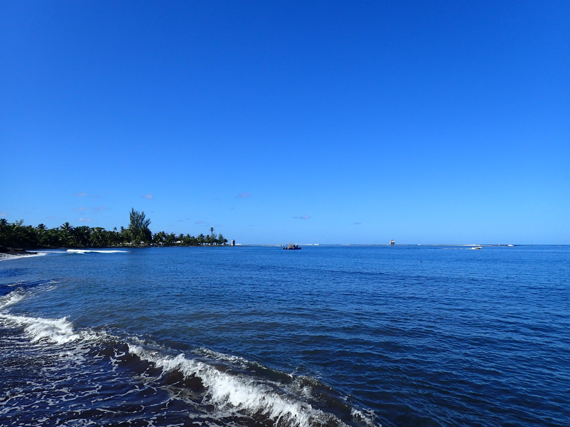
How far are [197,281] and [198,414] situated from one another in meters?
27.4

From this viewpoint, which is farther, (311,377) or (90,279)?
(90,279)

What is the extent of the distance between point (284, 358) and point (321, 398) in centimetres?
297

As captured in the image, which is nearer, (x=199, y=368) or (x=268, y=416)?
(x=268, y=416)

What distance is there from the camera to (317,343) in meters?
13.0

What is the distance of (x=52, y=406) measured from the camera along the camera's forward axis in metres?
7.83

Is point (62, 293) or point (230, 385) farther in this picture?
point (62, 293)

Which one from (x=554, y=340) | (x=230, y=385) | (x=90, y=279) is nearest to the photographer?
(x=230, y=385)

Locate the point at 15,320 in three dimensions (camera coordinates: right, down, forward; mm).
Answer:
(-14903, 5909, 16547)

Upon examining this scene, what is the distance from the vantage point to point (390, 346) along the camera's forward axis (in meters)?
12.7

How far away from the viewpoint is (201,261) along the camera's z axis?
69.3 m

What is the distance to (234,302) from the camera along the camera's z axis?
70.7ft

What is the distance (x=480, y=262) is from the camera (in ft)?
220

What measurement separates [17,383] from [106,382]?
2606 mm

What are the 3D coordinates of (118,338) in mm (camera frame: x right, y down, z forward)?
(-7460, 5593, 13406)

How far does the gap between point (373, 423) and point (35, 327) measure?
16.5 meters

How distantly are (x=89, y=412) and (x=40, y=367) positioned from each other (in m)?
4.43

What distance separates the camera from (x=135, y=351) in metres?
11.7

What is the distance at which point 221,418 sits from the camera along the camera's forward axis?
24.6 feet

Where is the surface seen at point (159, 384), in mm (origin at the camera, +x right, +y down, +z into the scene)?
(-3847, 5257, 9180)

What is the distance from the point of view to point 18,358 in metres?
11.0

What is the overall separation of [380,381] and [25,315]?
20058 millimetres

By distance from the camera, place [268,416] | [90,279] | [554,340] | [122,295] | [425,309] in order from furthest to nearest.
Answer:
[90,279] → [122,295] → [425,309] → [554,340] → [268,416]
